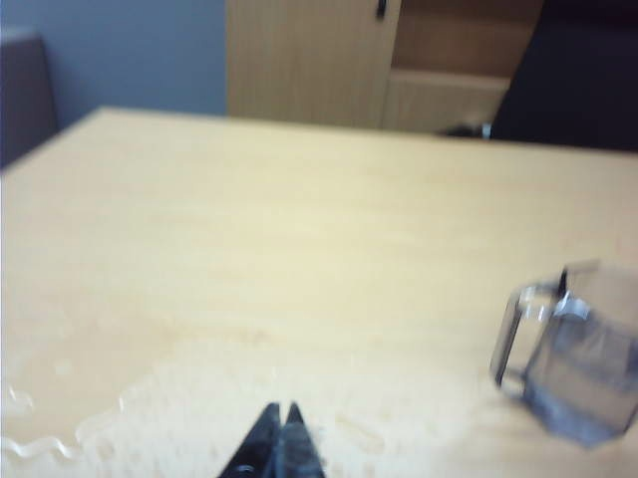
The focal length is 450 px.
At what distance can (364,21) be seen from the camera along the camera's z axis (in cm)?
139.6

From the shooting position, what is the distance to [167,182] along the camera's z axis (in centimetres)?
60.8

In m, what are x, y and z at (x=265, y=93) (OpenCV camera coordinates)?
(-0.204, -0.487, 1.497)

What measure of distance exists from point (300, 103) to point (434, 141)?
74.0 cm

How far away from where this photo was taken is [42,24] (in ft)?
5.469

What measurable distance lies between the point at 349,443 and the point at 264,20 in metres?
1.374

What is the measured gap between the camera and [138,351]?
33.8cm

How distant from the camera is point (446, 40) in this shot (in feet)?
5.576

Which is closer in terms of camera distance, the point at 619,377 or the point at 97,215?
the point at 619,377

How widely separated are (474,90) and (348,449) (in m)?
1.544

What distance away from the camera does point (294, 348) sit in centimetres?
35.7

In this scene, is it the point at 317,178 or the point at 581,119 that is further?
the point at 581,119

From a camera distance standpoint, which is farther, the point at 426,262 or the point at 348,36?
the point at 348,36

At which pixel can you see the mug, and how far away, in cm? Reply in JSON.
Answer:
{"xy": [573, 359], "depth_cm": 27.5}

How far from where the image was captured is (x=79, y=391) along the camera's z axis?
0.987 feet

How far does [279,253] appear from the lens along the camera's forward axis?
480 millimetres

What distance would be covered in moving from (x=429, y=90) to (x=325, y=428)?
58.00 inches

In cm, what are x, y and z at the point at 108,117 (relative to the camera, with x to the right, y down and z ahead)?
(-39.8, -22.4, 82.6)
